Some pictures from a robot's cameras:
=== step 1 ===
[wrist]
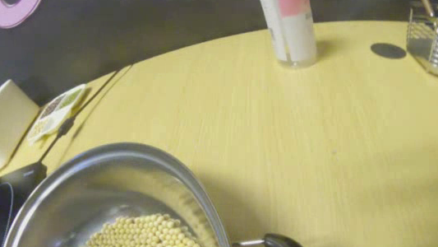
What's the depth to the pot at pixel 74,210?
roughly 9.5 in

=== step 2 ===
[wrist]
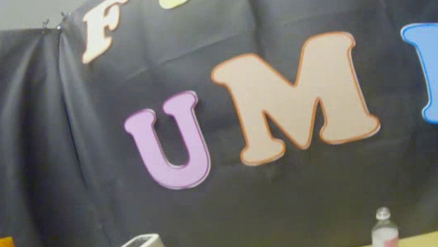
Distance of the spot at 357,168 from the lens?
roughly 23.2 in

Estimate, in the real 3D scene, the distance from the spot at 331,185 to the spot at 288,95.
roughly 11.3 in

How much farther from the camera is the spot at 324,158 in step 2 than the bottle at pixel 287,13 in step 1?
12.6 in

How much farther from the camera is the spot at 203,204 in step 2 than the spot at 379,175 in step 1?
21.2 in

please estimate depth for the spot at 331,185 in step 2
roughly 24.2 in

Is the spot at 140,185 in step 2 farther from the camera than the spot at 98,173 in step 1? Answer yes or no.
yes

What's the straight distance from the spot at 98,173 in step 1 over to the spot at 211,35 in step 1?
roughly 16.2 in

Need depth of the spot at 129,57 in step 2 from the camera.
roughly 31.4 in

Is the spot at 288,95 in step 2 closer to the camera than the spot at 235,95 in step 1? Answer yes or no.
no

